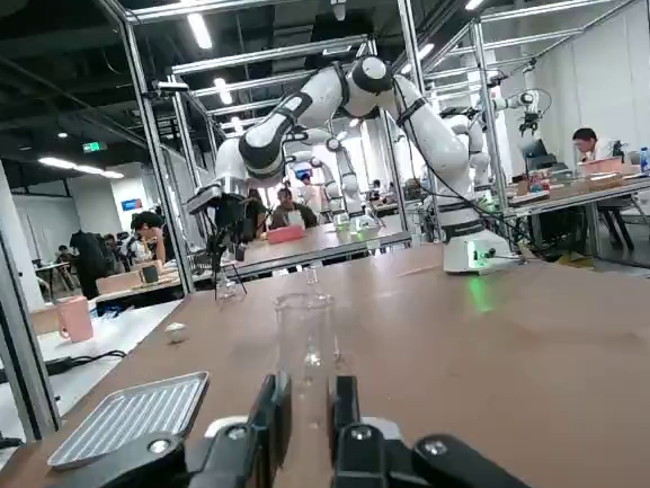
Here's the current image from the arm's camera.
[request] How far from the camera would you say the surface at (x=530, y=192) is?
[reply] Roughly 115.9 inches.
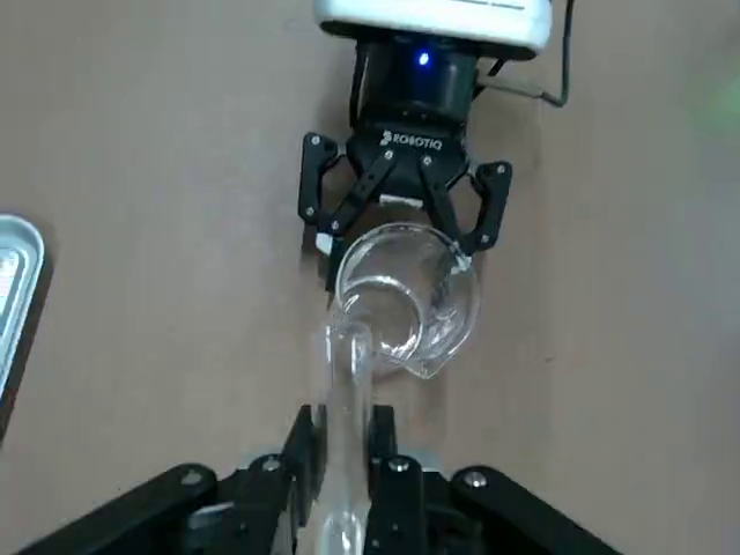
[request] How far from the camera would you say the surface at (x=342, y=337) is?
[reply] Roughly 5.4 inches.
